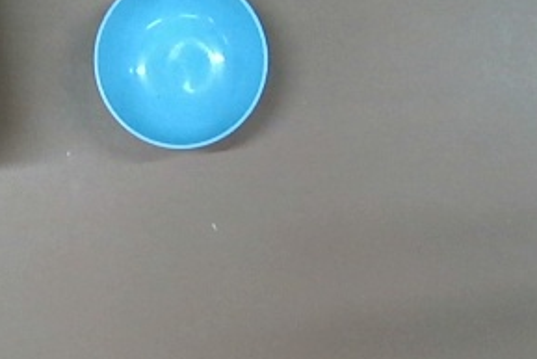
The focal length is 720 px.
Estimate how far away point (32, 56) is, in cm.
60.2
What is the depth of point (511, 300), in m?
0.627
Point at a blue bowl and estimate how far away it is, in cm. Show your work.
Position in the image: (183, 39)
Opposite edges: (95, 59), (266, 59)
Size in pixels = 266 - 95 = 171 px
Physical size ≈ 13.4 cm
Distance from the camera = focal length × physical size / size in pixels = 720 × 13.4 / 171 = 56.4 cm
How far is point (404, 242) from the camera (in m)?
0.621
